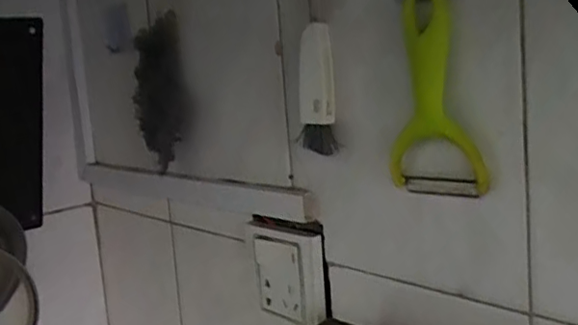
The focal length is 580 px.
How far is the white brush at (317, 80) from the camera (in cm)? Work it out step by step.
Opposite edges: (311, 22), (320, 155)
True span across the view: about 10.1 cm
Apparent span = sqrt((320 - 311)^2 + (155 - 22)^2) = 133 px
Distance = focal length * true span / apparent span = 580 * 10.1 / 133 = 44.0 cm
